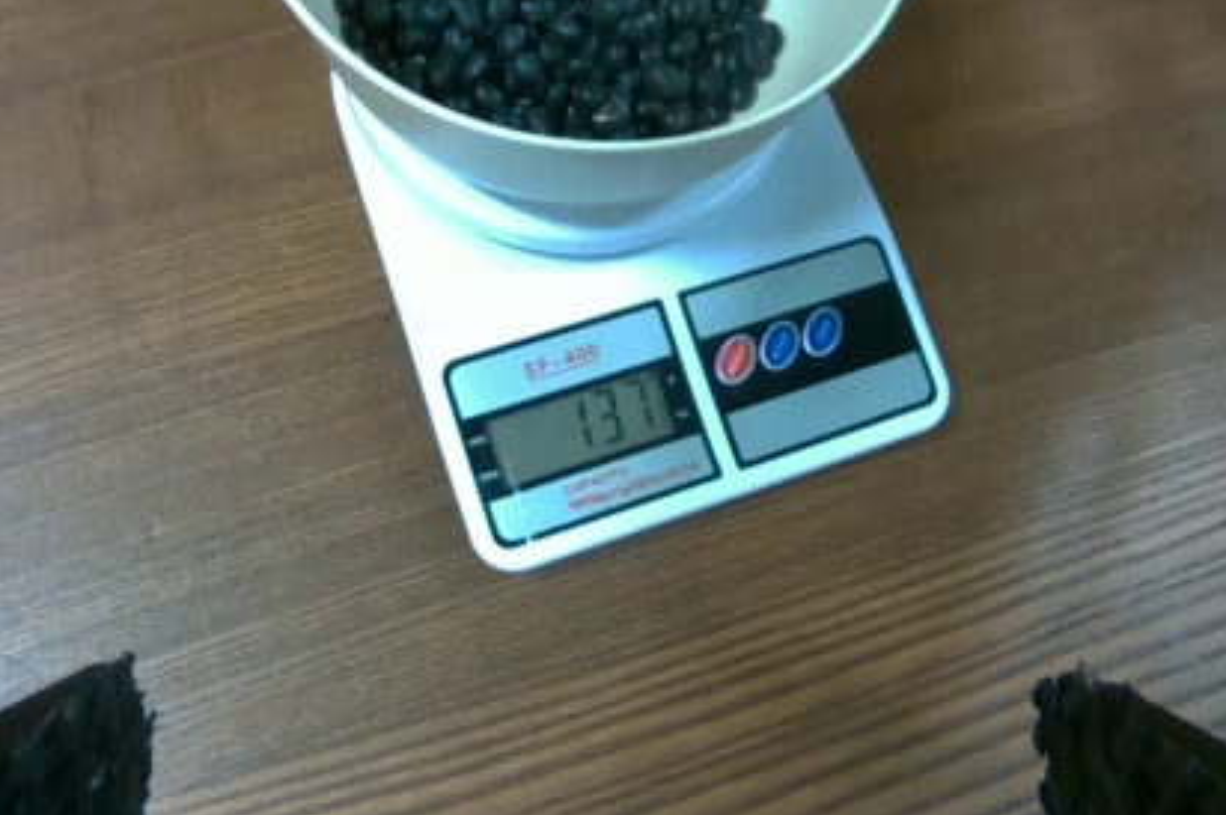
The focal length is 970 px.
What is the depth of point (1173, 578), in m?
0.304
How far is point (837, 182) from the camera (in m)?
0.305
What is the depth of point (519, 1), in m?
0.265
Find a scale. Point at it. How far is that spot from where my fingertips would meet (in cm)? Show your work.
Where the fingertips would meet: at (608, 724), depth ≈ 9.5 cm
Scale: at (671, 349), depth ≈ 28.6 cm
Forward = object depth - fingertip depth = 28.6 - 9.5 = 19.1 cm
Right of the fingertips ≈ 1.7 cm
Down from the fingertips ≈ -4.4 cm
Total distance = √(forward² + right² + down²) = √(19.1² + 1.7² + (-4.4)²) = 19.7 cm
